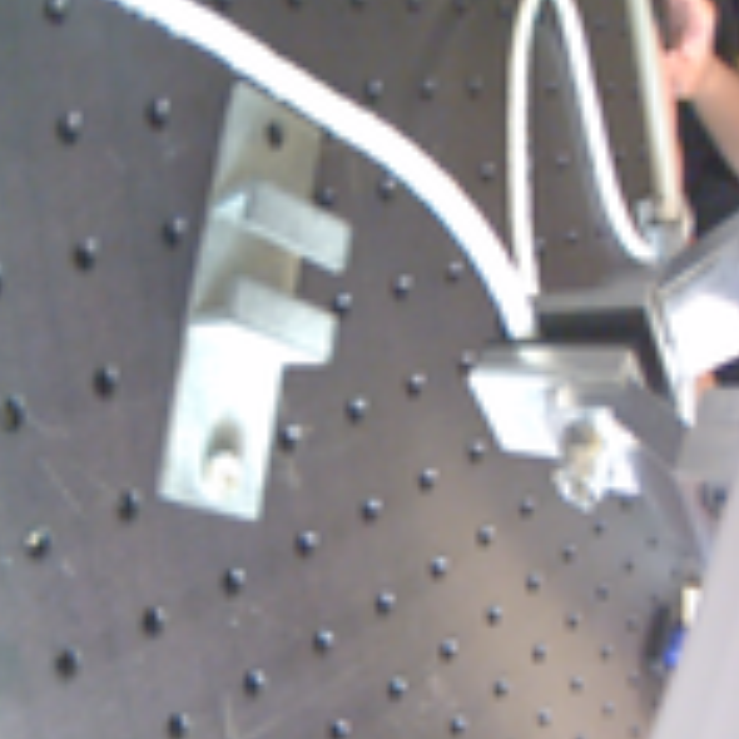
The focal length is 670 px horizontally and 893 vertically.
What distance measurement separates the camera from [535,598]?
0.26 meters

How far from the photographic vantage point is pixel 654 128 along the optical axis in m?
0.32

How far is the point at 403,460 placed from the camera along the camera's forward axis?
0.707 feet

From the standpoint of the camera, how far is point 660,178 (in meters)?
0.33

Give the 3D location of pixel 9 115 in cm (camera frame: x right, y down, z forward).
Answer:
(-8.7, -4.6, 14.2)

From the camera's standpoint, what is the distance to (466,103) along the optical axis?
0.23 meters

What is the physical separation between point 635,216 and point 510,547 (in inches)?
5.76

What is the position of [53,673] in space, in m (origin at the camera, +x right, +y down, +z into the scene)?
(-0.079, 0.057, 0.148)

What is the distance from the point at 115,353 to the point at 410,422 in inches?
3.84

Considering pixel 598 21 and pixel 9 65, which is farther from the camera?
pixel 598 21

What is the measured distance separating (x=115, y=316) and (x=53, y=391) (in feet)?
0.07

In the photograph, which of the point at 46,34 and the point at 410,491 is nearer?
the point at 46,34

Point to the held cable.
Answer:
(441, 197)

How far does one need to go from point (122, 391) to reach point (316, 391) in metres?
0.06

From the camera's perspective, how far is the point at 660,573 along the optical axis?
32.4 cm

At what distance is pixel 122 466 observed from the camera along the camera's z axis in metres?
0.16

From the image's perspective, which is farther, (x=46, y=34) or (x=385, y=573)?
(x=385, y=573)

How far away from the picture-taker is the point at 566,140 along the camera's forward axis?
0.27 m
